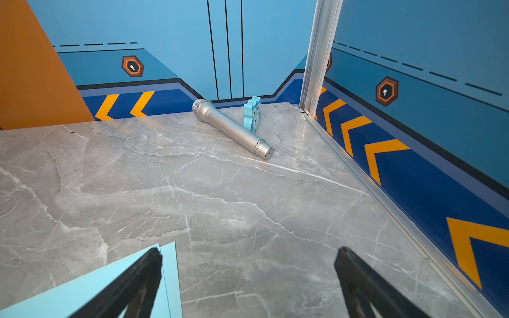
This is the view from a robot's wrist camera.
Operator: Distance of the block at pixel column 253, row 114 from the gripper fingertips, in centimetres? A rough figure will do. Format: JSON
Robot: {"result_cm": 31}
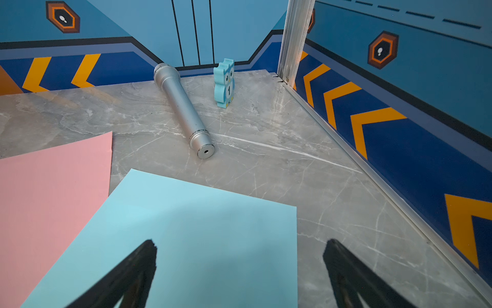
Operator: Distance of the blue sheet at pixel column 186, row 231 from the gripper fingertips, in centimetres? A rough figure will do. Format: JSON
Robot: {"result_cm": 10}
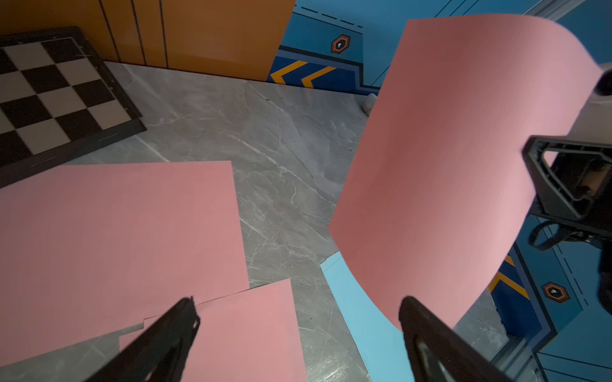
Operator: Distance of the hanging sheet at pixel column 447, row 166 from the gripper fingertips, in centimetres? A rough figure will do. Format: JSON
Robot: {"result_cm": 18}
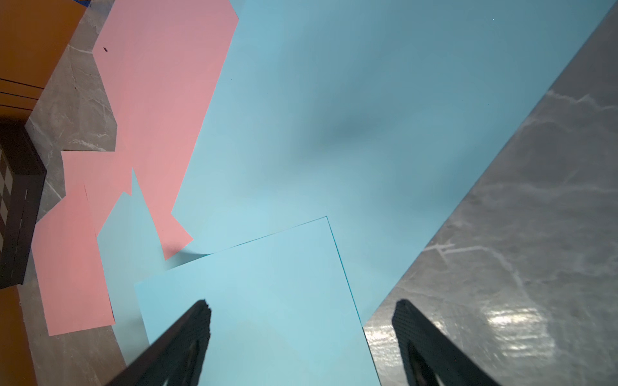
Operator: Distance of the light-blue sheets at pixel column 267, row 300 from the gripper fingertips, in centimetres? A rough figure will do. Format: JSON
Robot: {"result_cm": 11}
